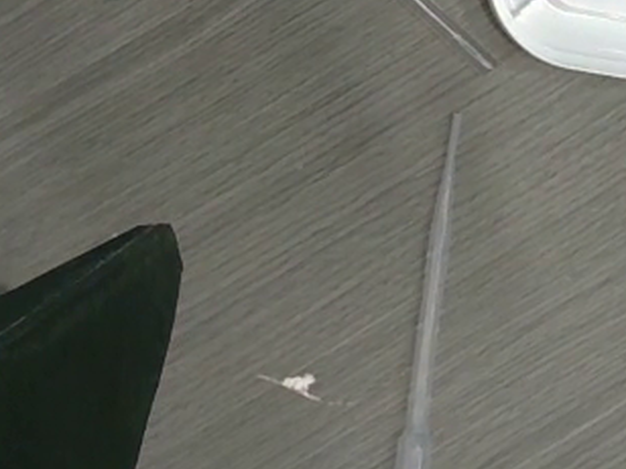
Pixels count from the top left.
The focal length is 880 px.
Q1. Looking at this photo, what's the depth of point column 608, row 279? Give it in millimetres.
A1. 313 mm

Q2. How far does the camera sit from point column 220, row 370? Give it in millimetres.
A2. 327 mm

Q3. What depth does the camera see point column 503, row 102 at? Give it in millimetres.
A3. 300 mm

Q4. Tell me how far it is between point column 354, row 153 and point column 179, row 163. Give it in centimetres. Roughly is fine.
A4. 6 cm

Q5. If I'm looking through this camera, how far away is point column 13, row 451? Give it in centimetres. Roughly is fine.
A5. 10 cm

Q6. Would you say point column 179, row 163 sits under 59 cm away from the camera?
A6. yes

